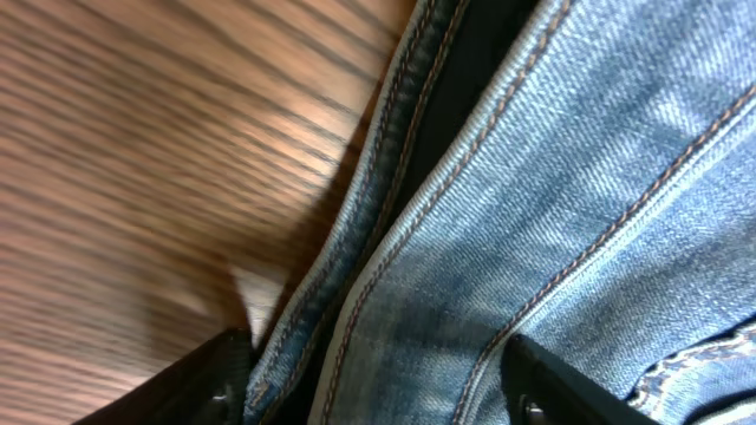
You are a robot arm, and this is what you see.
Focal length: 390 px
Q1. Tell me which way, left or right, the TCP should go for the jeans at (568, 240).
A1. Right.

